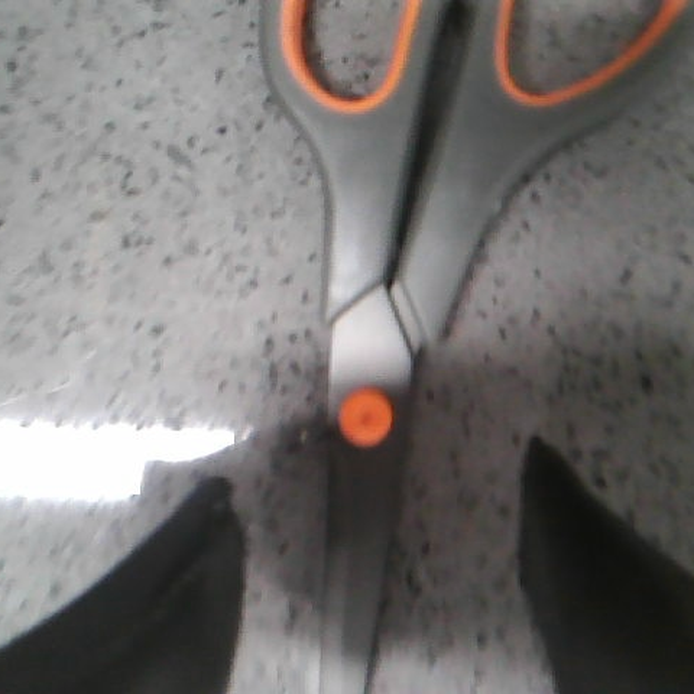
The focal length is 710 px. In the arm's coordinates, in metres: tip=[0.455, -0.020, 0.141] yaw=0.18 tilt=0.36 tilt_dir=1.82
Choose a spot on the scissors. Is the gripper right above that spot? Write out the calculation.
Scissors: at (393, 278)
Where the gripper would land: (391, 495)
Offset right in the image ≈ 0.001 m
Offset up in the image ≈ 0.041 m
Image right, in the arm's axes = (cos(yaw), sin(yaw)) = (cos(0.18), sin(0.18)) = (0.984, 0.179)
Image up, in the arm's axes = (-sin(yaw), cos(yaw)) = (-0.179, 0.984)
Move = offset right × image right + offset up × image up = 0.001 × (0.984, 0.179) + 0.041 × (-0.179, 0.984) = (-0.006, 0.041) m
New position = tip + move = (0.455, -0.020) + (-0.006, 0.041) = (0.449, 0.021) m
Distance to move = √((-0.006)² + 0.041²) = 0.041 m
Lined up (within 0.02 m)? 0.041 ≥ 0.02, so no
